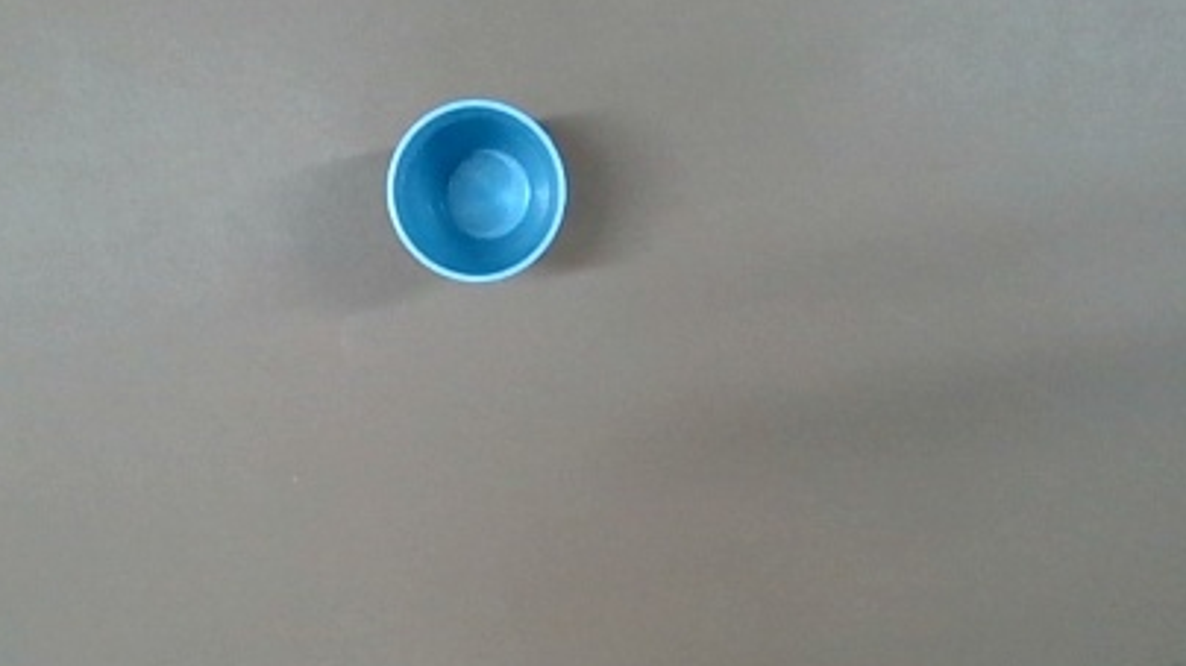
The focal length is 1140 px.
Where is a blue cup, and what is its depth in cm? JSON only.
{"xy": [477, 177], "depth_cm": 56.9}
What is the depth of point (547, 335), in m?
0.609
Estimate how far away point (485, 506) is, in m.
0.621
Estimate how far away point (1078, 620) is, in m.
0.628
